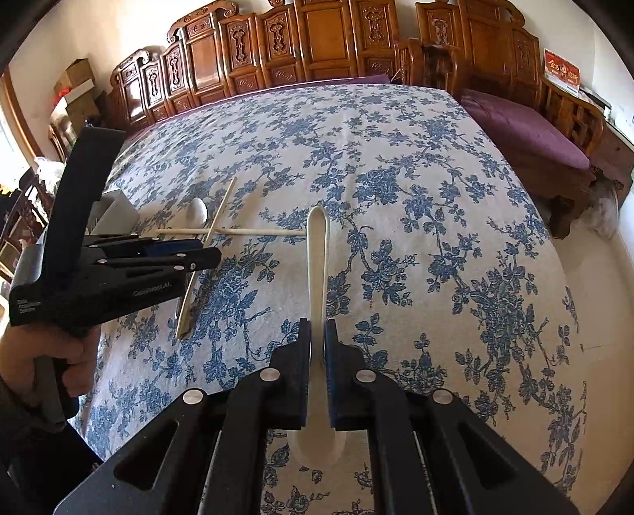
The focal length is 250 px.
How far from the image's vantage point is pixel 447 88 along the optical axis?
575 millimetres

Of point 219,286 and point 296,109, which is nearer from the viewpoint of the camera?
point 219,286

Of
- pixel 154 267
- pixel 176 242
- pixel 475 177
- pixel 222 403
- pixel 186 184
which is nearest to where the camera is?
pixel 222 403

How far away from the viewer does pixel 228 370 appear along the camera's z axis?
0.154m

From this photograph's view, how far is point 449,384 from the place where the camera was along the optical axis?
4.97 inches

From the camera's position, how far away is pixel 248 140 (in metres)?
0.372

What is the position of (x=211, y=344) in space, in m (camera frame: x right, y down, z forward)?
(-0.081, 0.066, 0.169)

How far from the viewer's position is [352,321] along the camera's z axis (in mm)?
165

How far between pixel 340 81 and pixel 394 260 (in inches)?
42.41

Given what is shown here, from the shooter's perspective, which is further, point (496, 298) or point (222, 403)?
point (496, 298)

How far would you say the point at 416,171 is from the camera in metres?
0.256

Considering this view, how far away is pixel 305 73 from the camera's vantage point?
996 mm

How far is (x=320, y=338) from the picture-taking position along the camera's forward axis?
0.122 meters

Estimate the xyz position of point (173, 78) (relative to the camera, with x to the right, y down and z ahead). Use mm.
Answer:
(-910, -1157, 1060)

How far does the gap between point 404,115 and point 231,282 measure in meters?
0.389

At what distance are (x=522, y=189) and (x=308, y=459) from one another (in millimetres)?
348

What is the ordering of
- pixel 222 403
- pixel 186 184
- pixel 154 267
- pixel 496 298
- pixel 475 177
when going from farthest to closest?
pixel 186 184 > pixel 475 177 > pixel 496 298 > pixel 154 267 > pixel 222 403

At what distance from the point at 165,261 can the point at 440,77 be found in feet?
3.120

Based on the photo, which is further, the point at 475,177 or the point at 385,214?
the point at 475,177

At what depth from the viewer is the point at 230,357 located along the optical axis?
0.526 ft

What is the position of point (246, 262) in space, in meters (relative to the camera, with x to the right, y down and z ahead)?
(-0.062, 0.004, 0.210)

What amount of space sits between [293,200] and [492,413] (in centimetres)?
25.8

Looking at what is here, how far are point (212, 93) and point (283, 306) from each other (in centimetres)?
150.0
